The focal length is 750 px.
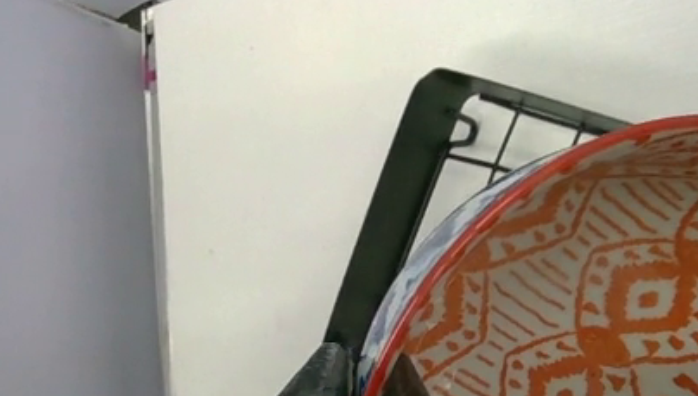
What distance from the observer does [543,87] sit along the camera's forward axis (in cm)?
41.0

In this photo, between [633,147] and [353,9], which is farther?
[353,9]

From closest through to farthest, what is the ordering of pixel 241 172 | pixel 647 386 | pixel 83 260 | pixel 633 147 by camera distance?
pixel 633 147
pixel 647 386
pixel 241 172
pixel 83 260

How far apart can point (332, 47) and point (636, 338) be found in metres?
0.353

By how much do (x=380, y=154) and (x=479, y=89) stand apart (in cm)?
8.8

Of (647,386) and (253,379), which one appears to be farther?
(253,379)

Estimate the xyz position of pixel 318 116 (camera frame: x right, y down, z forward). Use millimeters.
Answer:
(-18, -51, 490)

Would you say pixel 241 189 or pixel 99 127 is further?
pixel 99 127

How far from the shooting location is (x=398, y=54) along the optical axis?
46.3cm

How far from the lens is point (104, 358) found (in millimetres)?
557

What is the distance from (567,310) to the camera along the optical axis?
0.167 meters

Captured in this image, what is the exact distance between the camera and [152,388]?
1.892 feet

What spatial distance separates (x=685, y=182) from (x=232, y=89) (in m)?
0.419

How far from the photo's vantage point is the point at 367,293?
40.0 centimetres

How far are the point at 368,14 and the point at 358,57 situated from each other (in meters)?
0.027

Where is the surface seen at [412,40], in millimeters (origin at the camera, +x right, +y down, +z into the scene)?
(39, -93, 459)

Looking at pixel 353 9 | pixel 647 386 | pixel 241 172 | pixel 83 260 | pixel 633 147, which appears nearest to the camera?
pixel 633 147

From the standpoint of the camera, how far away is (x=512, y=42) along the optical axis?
0.423m

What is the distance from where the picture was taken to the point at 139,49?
2.062ft

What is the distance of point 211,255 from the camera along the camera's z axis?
528mm

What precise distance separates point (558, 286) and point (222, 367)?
1.265 feet

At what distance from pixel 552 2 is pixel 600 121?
87 millimetres

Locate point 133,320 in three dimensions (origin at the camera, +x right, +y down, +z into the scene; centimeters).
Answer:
(-16.6, 9.6, 58.4)
